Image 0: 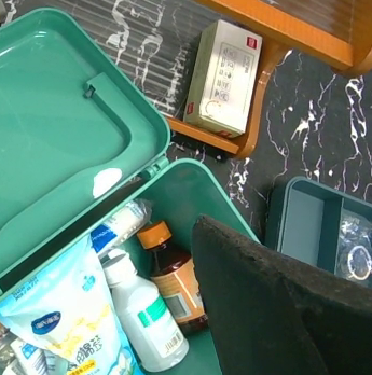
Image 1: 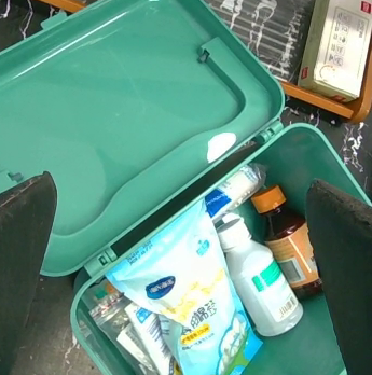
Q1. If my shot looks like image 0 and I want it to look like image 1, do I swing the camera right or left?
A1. left

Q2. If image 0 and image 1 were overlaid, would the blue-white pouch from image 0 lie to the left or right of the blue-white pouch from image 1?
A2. left

